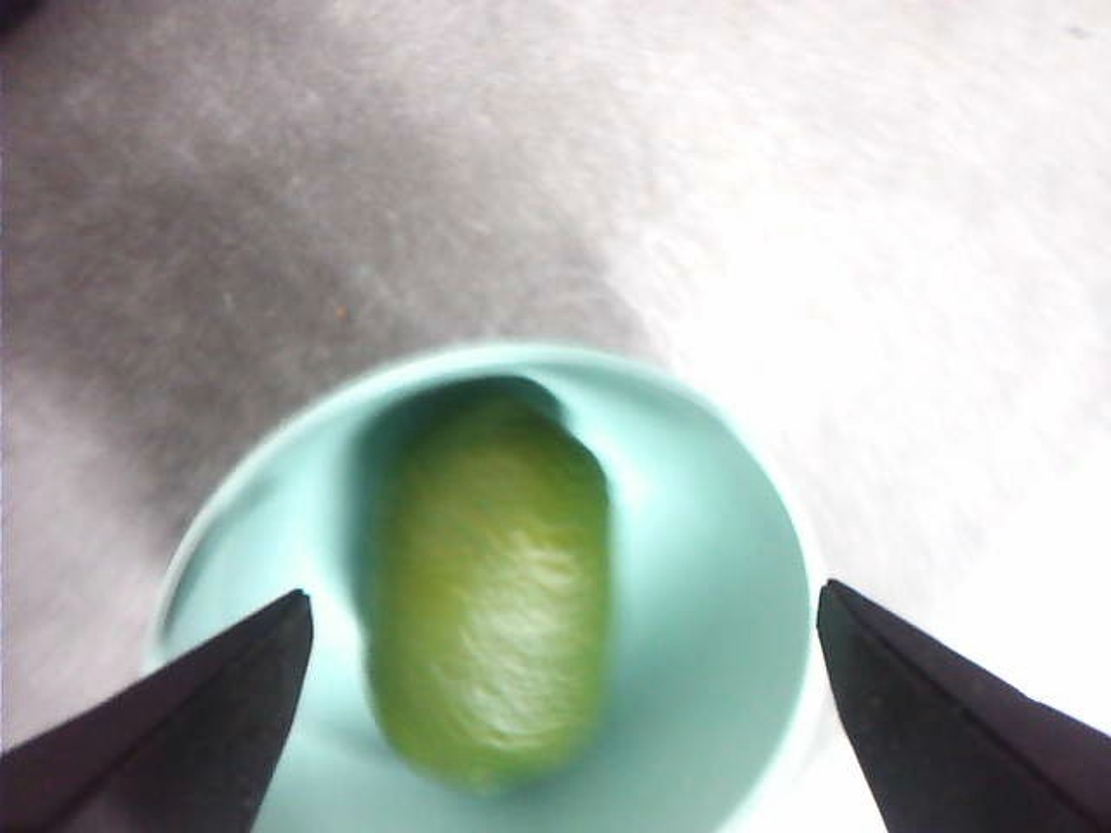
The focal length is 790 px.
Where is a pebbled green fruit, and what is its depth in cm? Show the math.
Location: (488, 599)
Endpoints: (481, 792), (496, 398)
Size in the image = √((496 − 481)² + (792 − 398)²) = 394 px
Actual size ≈ 7.8 cm
Distance = focal length × actual size / size in the image = 790 × 7.8 / 394 = 15.6 cm
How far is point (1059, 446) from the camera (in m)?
0.228
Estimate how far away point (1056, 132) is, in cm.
20.8
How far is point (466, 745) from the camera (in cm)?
14.9
